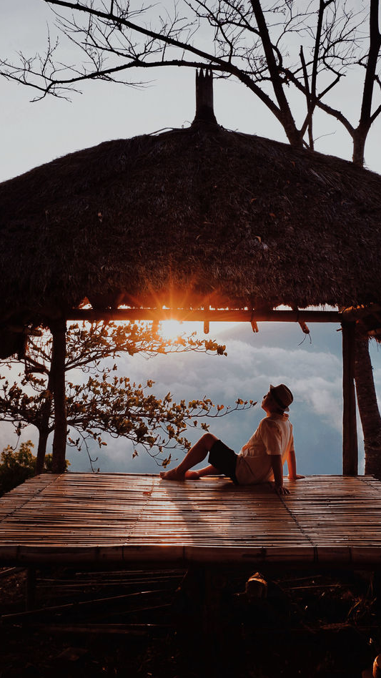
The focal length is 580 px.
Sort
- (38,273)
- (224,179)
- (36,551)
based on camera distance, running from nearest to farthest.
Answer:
(36,551) < (38,273) < (224,179)

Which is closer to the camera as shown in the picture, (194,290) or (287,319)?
(194,290)

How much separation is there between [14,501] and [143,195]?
2833mm

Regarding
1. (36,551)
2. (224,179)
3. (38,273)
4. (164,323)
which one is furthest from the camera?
(164,323)

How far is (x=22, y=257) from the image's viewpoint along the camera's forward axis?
4.64 metres

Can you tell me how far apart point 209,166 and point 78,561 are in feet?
12.9

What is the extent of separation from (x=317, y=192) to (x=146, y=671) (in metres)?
4.27

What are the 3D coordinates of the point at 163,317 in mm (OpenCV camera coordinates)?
(-251, -203, 5318)

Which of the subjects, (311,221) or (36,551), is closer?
(36,551)

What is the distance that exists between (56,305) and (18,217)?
2.90 ft

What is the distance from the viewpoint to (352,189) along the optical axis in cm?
577

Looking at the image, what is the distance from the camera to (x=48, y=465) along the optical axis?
811cm

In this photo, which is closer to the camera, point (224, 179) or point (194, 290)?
point (194, 290)

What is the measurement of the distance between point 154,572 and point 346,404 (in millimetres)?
2487

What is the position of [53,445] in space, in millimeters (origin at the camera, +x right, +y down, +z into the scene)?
(-1421, 1104, 5973)

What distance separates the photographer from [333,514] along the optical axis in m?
4.03

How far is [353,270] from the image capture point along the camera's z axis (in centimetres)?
479

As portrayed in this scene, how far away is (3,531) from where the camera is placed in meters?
3.49

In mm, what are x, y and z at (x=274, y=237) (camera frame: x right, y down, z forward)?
(715, -866, 4921)

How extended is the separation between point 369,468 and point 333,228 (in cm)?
388

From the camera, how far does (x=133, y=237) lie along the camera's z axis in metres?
4.80

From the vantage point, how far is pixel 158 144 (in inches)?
237

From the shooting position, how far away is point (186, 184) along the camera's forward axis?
538cm
